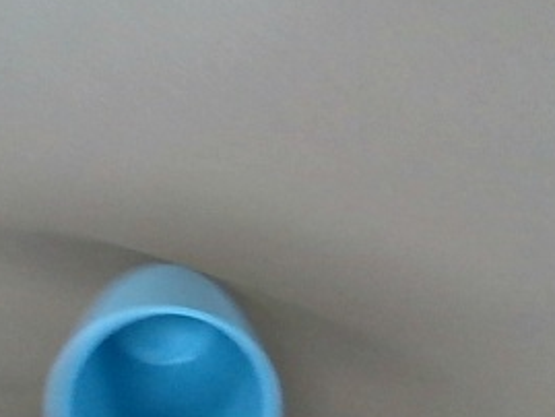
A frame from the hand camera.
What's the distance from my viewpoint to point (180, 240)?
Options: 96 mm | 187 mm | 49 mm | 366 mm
366 mm
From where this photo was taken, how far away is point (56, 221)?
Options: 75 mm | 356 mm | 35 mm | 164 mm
356 mm
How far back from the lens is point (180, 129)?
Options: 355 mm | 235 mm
355 mm
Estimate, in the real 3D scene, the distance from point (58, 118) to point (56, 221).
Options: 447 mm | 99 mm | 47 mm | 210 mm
47 mm
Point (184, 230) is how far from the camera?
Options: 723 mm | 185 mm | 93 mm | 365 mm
365 mm
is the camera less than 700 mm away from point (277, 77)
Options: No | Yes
Yes
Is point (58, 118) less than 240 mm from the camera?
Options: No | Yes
No
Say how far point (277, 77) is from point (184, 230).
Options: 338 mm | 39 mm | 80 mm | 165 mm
80 mm
